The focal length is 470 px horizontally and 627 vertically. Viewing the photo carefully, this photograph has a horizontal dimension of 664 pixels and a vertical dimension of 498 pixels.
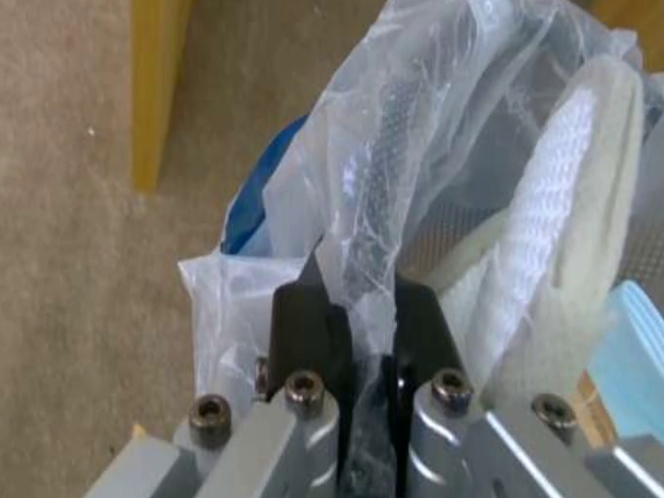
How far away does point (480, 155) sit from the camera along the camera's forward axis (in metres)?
0.17

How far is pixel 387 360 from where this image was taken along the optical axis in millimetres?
113

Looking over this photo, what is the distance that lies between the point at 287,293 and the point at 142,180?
1.383 feet

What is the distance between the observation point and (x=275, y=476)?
0.07 metres

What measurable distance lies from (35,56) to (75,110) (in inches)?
2.80

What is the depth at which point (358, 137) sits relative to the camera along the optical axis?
13.5cm

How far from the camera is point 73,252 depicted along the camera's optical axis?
1.496 feet

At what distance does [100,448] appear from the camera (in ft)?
1.32

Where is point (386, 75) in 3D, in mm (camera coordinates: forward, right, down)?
(141, 16, -38)

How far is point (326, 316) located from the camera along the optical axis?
0.12 m

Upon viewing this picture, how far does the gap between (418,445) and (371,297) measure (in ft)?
0.11

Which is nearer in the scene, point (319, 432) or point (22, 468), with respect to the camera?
point (319, 432)

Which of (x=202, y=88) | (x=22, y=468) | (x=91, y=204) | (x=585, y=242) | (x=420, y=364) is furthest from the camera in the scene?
(x=202, y=88)

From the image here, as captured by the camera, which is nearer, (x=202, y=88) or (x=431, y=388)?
(x=431, y=388)

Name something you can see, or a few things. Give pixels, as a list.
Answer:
- clear crinkled liner bag (382, 190)
- blue mask (663, 373)

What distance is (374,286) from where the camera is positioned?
4.75 inches

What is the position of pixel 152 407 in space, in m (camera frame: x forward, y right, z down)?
(0.429, -0.169, 0.112)
